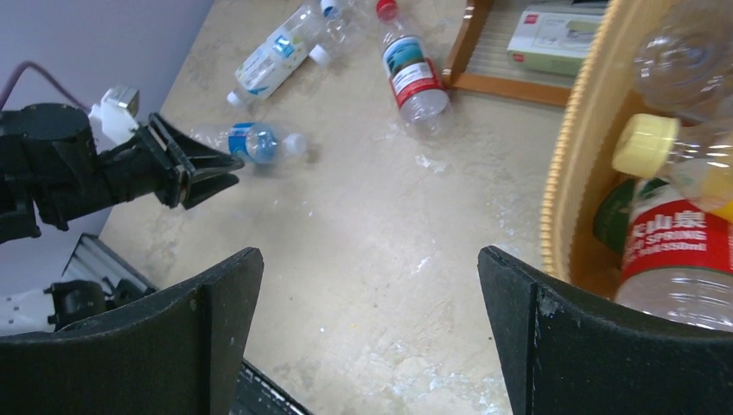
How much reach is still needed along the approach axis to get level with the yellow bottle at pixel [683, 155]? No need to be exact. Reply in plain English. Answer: Along where the gripper points, the separation between its tips and the yellow bottle at pixel [683, 155] is 5cm.
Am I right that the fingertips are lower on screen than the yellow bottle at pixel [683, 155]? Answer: Yes.
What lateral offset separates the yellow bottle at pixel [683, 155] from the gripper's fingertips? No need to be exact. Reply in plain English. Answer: The left/right displacement of the yellow bottle at pixel [683, 155] relative to the tool tip is 15cm to the right.
